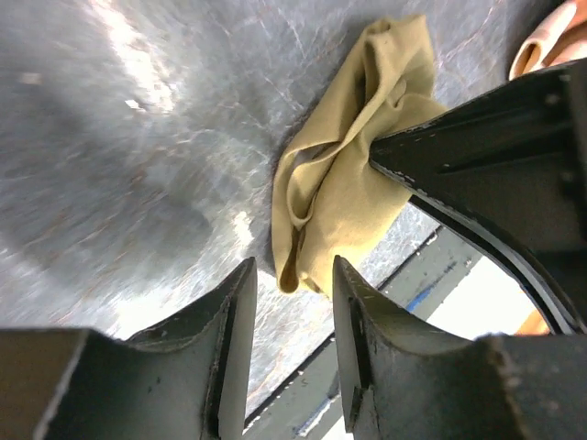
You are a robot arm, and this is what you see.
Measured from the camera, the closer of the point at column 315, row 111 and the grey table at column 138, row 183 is the grey table at column 138, row 183.
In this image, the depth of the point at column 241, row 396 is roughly 10.3 cm.
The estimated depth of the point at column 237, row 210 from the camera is 15.4 cm.
